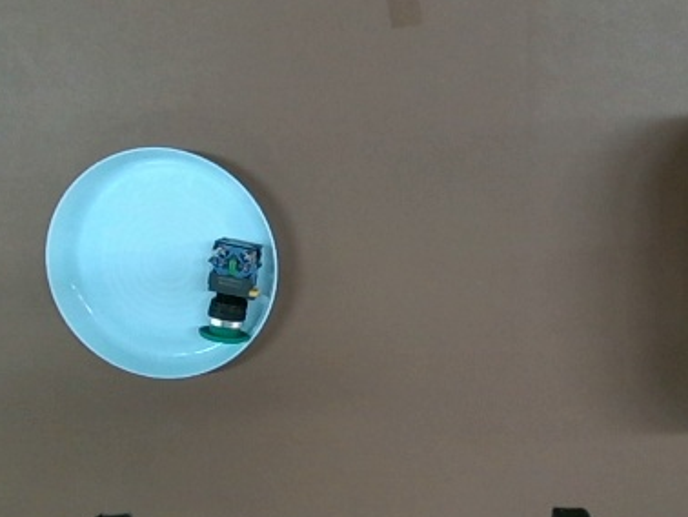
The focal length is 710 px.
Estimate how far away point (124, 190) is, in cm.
56.3
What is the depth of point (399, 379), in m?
0.58
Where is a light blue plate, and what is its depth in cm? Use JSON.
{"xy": [137, 226], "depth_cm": 56.8}
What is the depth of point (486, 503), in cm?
59.6
